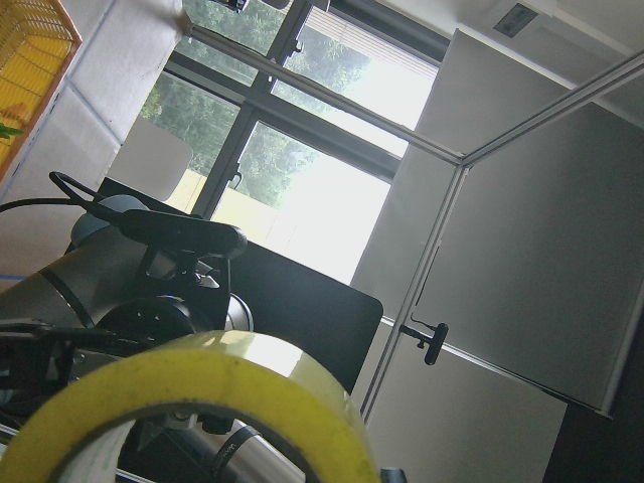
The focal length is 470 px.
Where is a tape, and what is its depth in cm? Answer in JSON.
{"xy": [254, 377], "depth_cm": 12.5}
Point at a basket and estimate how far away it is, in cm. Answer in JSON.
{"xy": [38, 35], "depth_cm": 71.2}
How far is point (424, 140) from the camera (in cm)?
138.8
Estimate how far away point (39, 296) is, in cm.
36.9
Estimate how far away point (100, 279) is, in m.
0.398
